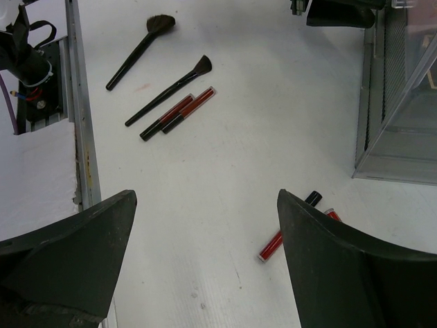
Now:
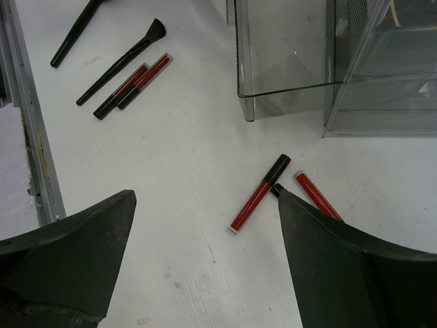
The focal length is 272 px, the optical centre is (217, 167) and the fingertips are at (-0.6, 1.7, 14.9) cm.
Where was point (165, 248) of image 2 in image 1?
[194, 268]
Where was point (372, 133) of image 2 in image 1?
[402, 178]
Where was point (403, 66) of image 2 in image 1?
[436, 122]
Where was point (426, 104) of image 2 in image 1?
out of view
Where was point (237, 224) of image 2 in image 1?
[265, 254]
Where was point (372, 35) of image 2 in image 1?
[408, 95]
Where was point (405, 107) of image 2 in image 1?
out of view
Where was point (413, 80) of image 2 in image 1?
out of view
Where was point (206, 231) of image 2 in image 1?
[235, 257]
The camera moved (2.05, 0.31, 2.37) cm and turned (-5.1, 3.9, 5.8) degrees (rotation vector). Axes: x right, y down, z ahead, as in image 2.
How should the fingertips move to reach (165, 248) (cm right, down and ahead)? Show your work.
In image 1: (194, 268)
Lens distortion: small
Without the rotation = (194, 268) rotated by (5.1, -3.9, -5.8) degrees = (185, 245)
Shift in x = 185 - 165 = 20 px
Pixels from centre = 185 - 217 = -32 px
Depth = (focal length · move right - pixels from centre · move ahead) / shift = (272 · 2.05 - (-32) · 2.37) / 20 = (557.6 - (-75.84)) / 20 = 633.44 / 20 = 31.7 cm
Right of the camera = (x - centre x) · depth / focal length = (165 - 217) · 31.7 / 272 = -6.1 cm
Down from the camera = (y - centre y) · depth / focal length = (248 - 167) · 31.7 / 272 = 9.4 cm
From the fingertips = (right, down, depth) - fingertips = (-6.1, 9.4, 31.7) - (-0.6, 1.7, 14.9) = (-5.5, 7.7, 16.8) cm
If I closed now, would that point be between the fingertips? no
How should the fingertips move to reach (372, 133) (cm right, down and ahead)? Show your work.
In image 1: (402, 178)
Lens distortion: small
Without the rotation = (402, 178) rotated by (5.1, -3.9, -5.8) degrees = (376, 137)
Shift in x = 376 - 372 = 4 px, too small to triangulate
Estimated depth ≈ 30.0 cm
Right of the camera = (x - centre x) · depth / focal length = (372 - 217) · 30.0 / 272 = 17.1 cm
Down from the camera = (y - centre y) · depth / focal length = (133 - 167) · 30.0 / 272 = -3.8 cm
From the fingertips = (right, down, depth) - fingertips = (17.1, -3.8, 30.0) - (-0.6, 1.7, 14.9) = (17.7, -5.5, 15.1) cm
If I closed now, would that point be between the fingertips? no
